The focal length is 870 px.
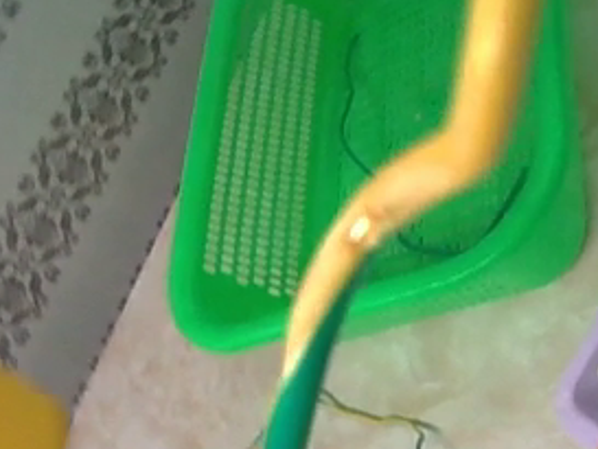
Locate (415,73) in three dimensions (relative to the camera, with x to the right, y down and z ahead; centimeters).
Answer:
(8.1, -10.5, 60.0)

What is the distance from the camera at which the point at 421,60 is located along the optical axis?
0.602 metres

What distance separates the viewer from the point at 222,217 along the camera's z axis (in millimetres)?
560

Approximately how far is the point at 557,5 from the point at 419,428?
0.771ft

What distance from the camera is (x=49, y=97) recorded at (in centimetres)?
74.7

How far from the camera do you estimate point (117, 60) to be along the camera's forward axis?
0.779 meters

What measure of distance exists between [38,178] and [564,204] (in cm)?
49.4

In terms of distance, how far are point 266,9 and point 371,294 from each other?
318mm

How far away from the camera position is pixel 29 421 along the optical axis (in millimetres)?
138

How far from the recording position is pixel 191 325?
0.497m

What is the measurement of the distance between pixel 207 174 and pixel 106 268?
0.888ft

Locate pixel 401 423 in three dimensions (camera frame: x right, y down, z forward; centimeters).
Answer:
(5.9, 11.4, 48.4)

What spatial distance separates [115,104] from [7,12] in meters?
0.116

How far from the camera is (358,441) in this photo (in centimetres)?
50.2

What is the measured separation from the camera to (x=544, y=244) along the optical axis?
0.402m

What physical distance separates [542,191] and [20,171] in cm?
50.7

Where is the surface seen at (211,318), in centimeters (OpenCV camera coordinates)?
(-5.0, 5.5, 50.4)

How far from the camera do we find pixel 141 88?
796 millimetres
